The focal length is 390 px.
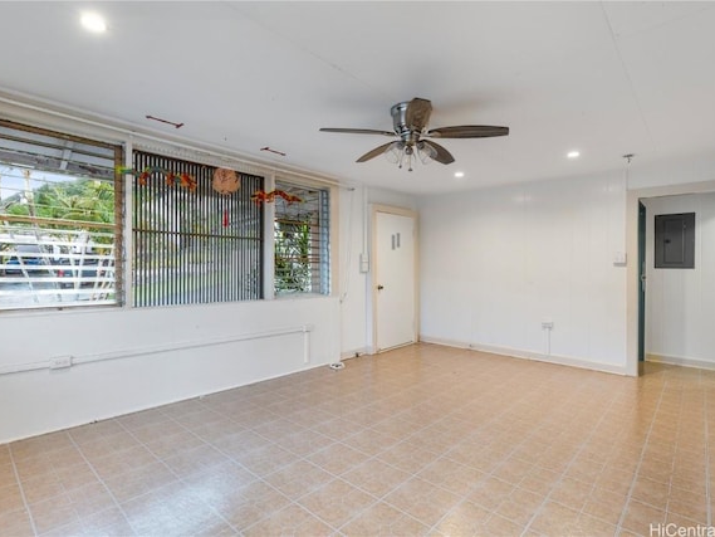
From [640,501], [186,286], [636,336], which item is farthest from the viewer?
[636,336]

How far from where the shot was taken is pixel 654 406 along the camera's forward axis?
3.61 meters

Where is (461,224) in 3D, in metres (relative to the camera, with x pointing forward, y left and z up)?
(6.08, -1.61, 0.68)

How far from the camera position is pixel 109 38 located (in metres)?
2.06

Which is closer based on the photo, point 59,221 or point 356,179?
point 59,221

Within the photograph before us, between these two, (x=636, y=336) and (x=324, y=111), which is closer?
(x=324, y=111)

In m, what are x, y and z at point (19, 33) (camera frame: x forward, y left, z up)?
(2.02, 1.78, 1.23)

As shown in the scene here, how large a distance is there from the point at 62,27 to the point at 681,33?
3.15 m

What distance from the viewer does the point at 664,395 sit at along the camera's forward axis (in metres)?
3.93

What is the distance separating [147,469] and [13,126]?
2637 millimetres

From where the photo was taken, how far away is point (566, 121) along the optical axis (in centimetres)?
317

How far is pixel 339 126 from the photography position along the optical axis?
3339 millimetres

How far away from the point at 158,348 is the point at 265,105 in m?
2.31

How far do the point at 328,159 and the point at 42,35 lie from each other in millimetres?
2625

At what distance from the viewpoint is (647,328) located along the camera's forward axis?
212 inches

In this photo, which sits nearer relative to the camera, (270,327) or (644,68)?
(644,68)

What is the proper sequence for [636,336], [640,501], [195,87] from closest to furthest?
[640,501]
[195,87]
[636,336]

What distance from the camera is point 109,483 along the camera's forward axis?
2.27 meters

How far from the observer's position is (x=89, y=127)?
3.11 m

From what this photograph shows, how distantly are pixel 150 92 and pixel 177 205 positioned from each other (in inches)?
49.6

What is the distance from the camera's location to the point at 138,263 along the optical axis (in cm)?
347

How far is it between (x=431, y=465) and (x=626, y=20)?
2.66 m

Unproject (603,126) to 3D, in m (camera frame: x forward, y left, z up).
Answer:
(3.28, -2.04, 1.18)
